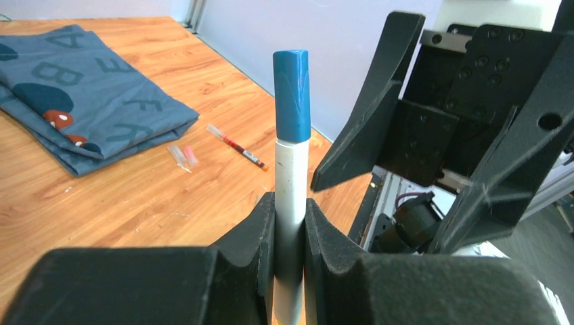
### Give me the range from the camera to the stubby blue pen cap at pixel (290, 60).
3.6 in

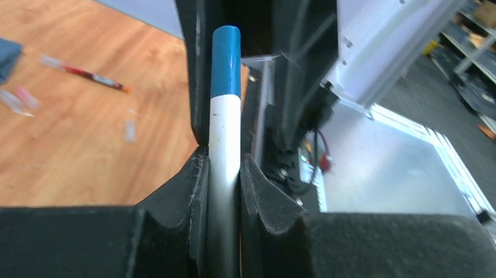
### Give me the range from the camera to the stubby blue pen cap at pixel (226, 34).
5.2 in

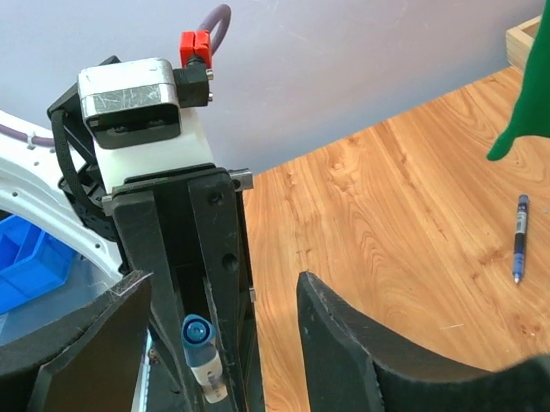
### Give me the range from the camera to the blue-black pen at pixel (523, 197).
19.3 in

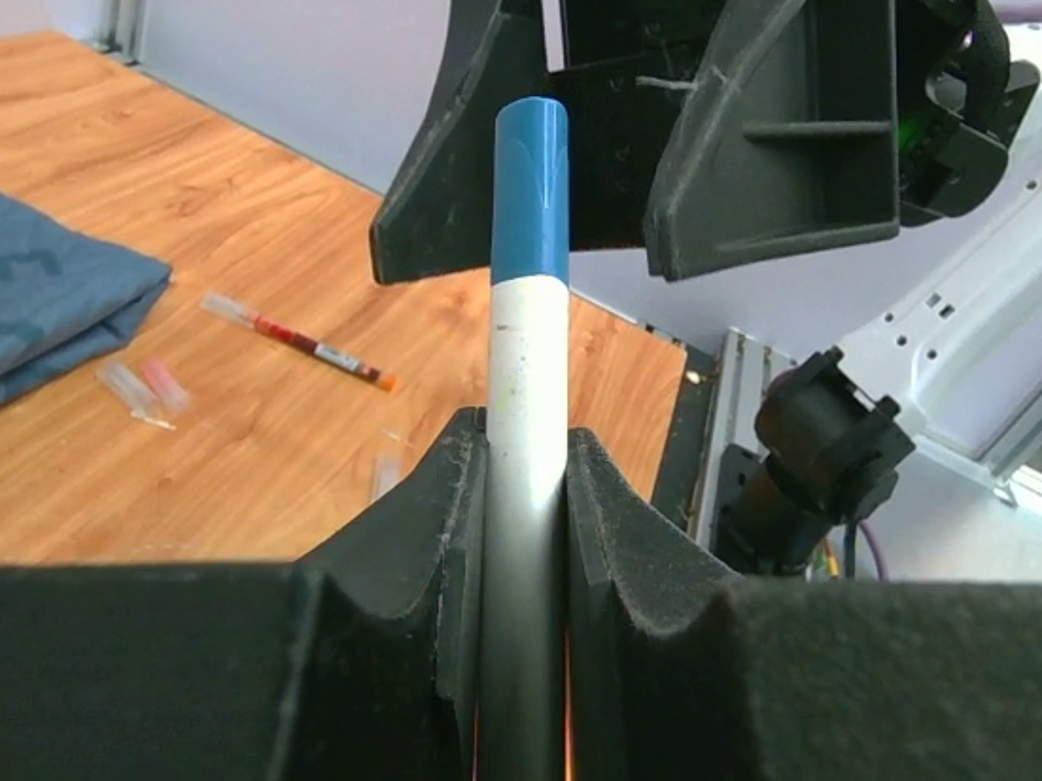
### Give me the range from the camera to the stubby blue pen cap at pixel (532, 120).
5.2 in

